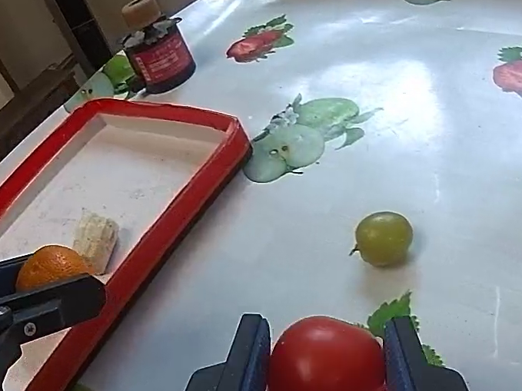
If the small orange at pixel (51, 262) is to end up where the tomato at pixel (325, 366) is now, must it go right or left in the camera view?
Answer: Right.
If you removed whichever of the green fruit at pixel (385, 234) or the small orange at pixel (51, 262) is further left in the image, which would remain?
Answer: The green fruit.
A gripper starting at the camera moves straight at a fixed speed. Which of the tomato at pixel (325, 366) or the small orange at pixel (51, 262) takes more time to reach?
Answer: The small orange.
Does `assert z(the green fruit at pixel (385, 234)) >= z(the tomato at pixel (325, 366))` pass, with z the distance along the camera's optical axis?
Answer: Yes.
